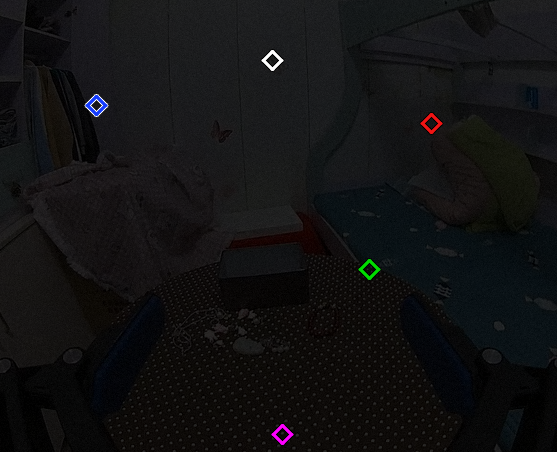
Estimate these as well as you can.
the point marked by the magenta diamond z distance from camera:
25.7 cm
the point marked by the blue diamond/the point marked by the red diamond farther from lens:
The point marked by the red diamond
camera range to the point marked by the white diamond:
146.1 cm
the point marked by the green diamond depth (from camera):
54.7 cm
